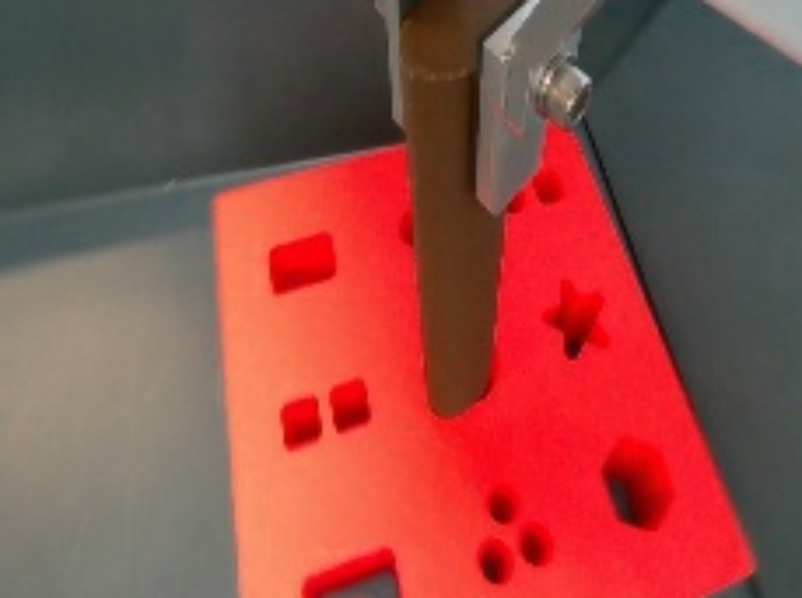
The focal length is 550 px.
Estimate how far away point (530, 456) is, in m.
0.271
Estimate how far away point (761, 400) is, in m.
0.307
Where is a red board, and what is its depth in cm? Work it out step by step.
Position in the image: (576, 508)
Edge pixels: (232, 437), (682, 398)
Size in the image = √((682 - 232)² + (437 - 398)²) = 452 px
True size ≈ 23.1 cm
Depth = focal length × true size / size in the image = 550 × 23.1 / 452 = 28.1 cm
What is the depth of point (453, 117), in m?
0.126
